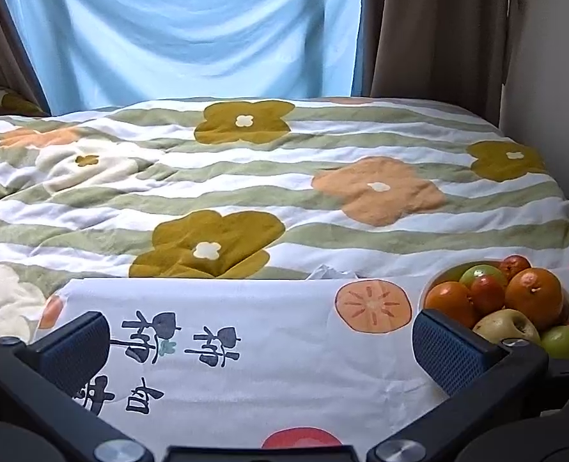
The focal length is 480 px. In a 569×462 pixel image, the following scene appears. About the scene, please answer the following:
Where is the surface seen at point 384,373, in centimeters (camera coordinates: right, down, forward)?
(9.5, 13.5, 43.1)

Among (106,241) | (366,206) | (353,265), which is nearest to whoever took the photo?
(353,265)

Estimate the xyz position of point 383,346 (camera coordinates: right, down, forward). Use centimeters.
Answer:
(9.9, 11.5, 45.8)

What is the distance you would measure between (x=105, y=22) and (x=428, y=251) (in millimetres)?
1361

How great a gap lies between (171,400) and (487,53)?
5.135ft

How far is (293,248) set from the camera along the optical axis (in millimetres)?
866

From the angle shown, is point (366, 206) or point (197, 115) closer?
point (366, 206)

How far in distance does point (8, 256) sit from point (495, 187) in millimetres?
1094

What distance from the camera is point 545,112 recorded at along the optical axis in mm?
1303

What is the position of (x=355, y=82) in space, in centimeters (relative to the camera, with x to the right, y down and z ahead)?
(26.5, -54.8, 169.5)

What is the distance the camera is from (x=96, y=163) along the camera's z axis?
112.2 centimetres

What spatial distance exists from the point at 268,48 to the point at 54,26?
810mm

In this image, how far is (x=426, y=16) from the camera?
1438mm

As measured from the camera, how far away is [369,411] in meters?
0.396

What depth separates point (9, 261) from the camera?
85.1 cm

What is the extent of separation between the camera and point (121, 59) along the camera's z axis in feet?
5.230

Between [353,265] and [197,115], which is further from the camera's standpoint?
[197,115]

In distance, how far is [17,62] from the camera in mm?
1481

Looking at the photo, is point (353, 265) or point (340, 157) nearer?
point (353, 265)

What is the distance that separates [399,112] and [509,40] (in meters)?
0.535

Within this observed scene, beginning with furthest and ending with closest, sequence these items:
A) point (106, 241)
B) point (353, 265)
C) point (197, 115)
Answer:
point (197, 115), point (106, 241), point (353, 265)

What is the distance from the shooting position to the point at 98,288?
1.699 feet

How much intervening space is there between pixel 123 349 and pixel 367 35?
143.7cm
